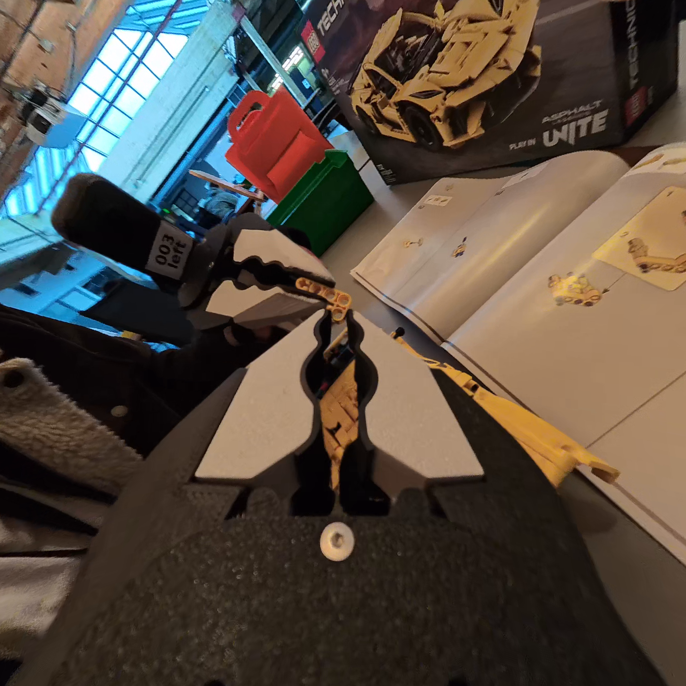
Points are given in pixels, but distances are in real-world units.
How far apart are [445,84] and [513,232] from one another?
0.691 feet

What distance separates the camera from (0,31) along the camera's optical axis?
303.9 centimetres

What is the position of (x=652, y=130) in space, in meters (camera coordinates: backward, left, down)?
(-0.238, -0.256, -0.176)

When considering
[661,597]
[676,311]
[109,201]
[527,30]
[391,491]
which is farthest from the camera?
[527,30]

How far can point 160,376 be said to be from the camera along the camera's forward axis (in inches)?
15.67

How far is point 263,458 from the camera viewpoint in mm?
67

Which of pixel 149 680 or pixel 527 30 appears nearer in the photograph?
pixel 149 680

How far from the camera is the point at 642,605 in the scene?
11.9 cm

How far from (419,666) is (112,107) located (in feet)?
24.29

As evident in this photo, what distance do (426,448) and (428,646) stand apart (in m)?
0.04

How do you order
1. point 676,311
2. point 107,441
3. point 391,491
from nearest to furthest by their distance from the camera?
point 391,491, point 676,311, point 107,441

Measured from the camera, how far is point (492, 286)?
0.24 m

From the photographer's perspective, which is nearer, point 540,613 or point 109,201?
point 540,613

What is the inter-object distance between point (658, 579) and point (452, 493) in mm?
141

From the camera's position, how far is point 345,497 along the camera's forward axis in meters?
0.24

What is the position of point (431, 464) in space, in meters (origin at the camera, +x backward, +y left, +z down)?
(-0.066, -0.020, 0.028)

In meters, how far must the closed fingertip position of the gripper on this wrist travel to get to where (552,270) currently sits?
0.15

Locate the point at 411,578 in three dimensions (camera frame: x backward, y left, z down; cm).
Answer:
(-4.5, -1.1, 3.7)

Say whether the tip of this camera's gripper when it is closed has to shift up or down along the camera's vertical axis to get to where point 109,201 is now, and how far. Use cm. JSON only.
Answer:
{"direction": "up", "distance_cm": 7.5}

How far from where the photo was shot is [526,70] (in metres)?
0.25

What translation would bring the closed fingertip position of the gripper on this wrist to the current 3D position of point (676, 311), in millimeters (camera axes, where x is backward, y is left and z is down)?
(-1, -178, -2)

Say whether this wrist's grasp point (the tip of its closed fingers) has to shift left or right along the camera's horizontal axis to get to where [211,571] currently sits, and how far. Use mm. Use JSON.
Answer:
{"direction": "left", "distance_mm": 20}

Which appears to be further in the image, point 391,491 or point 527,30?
point 527,30

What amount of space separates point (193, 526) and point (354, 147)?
1.15 m

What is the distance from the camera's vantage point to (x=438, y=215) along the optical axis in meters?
0.38

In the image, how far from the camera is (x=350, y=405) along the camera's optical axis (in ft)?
0.67

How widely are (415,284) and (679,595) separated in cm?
26.1
